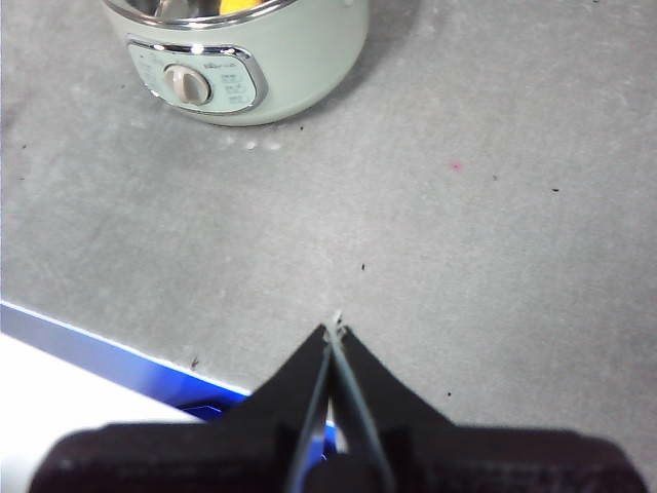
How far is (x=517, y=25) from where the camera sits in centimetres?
49.3

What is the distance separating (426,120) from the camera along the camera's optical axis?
0.46 metres

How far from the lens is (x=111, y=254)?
0.43 metres

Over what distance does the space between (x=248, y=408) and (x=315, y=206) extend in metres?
0.35

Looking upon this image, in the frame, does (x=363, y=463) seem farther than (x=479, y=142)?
No

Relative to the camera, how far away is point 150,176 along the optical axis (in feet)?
1.51

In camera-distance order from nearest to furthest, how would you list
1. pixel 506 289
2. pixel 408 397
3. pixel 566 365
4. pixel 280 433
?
pixel 280 433 < pixel 408 397 < pixel 566 365 < pixel 506 289

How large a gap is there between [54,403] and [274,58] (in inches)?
13.11

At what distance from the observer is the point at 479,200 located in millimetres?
415

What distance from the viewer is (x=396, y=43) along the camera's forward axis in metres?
0.50

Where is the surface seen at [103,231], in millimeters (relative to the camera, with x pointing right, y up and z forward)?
(-221, 13, 439)

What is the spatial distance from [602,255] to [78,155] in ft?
1.65

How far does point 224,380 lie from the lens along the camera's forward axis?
0.37 m

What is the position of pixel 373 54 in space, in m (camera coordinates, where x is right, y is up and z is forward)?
(0.039, 0.203, 0.496)

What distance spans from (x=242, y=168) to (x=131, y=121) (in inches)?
5.50

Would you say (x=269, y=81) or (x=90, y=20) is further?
(x=90, y=20)

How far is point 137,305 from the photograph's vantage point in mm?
406

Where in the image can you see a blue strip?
(124, 359)
